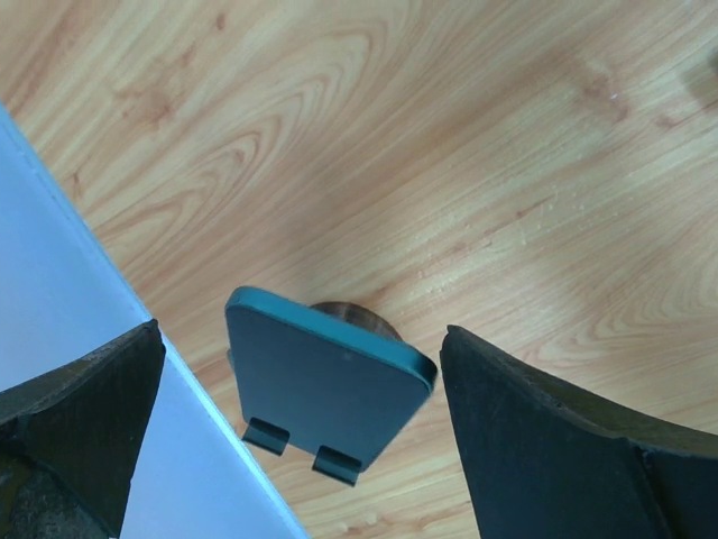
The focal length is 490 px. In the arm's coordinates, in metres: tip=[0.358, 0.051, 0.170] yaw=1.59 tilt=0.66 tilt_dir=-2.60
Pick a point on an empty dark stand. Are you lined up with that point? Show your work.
Empty dark stand: pixel (327, 387)
Spot straight below the gripper: (301, 331)
Offset right in the picture ≈ 0.002 m
Offset up in the picture ≈ -0.031 m
Picture right, in the arm's axes = (cos(yaw), sin(yaw)) = (cos(1.59), sin(1.59)) = (-0.019, 1.000)
Picture up, in the arm's axes = (-sin(yaw), cos(yaw)) = (-1.000, -0.019)
Move = offset right · picture right + offset up · picture up = 0.002 · (-0.019, 1.000) + (-0.031) · (-1.000, -0.019) = (0.031, 0.003) m
Goal = tip + move = (0.358, 0.051) + (0.031, 0.003) = (0.389, 0.054) m
Length of the move = √(0.031² + 0.003²) = 0.031 m
Lined up (within 0.02 m)? 0.031 ≥ 0.02, so no
